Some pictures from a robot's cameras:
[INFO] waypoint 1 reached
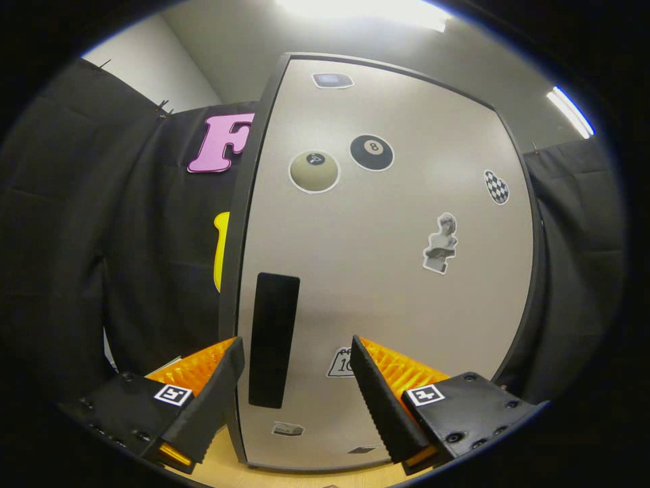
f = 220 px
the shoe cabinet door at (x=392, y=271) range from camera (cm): 18.5
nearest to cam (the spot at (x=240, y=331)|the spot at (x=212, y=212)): spot at (x=240, y=331)
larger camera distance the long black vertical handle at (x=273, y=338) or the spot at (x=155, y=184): spot at (x=155, y=184)
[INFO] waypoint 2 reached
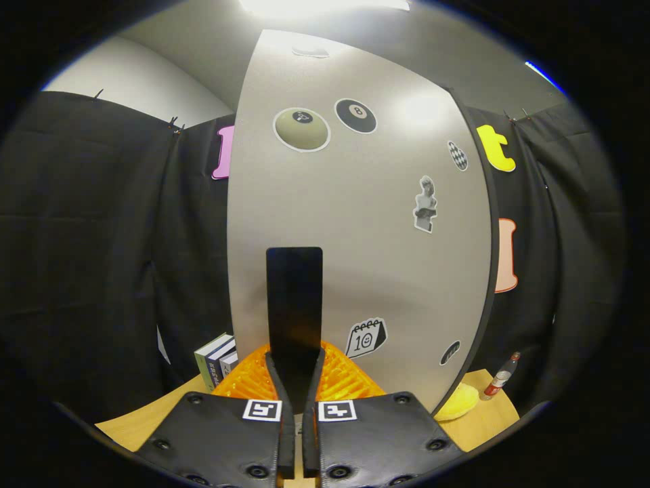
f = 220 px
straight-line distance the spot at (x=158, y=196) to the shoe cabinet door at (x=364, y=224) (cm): 96.3
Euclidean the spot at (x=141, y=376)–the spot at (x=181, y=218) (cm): 82.8
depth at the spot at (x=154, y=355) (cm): 62.6
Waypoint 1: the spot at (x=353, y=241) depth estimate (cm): 18.3
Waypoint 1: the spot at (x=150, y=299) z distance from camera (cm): 60.6
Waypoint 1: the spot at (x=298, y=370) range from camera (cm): 16.8
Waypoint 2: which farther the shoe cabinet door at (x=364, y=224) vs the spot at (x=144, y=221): spot at (x=144, y=221)
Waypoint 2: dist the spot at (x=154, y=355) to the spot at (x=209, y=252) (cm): 61.0
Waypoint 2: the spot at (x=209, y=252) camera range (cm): 74.6
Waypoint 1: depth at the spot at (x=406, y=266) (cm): 18.7
